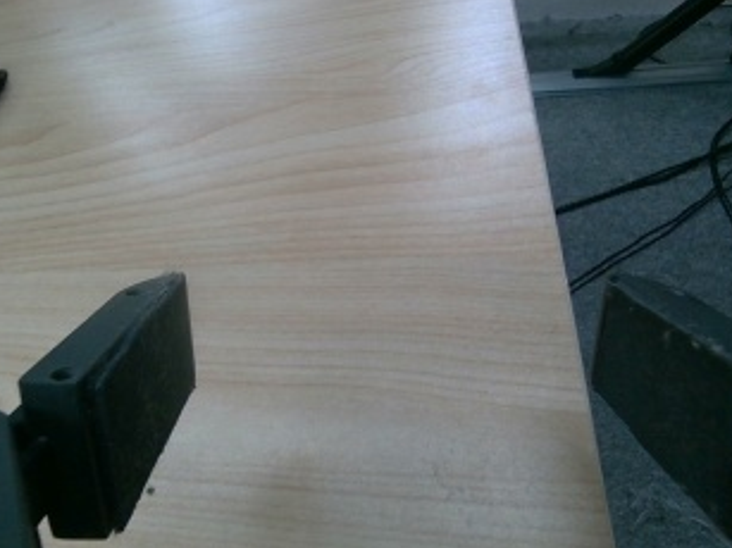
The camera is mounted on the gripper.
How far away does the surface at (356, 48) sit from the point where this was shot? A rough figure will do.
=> 0.23 m
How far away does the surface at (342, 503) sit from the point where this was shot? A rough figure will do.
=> 0.11 m
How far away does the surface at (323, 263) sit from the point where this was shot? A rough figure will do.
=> 0.15 m
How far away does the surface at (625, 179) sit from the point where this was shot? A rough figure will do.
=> 1.09 m
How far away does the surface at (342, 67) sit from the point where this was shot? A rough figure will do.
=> 0.22 m
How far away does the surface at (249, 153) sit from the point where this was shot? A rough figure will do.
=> 0.19 m
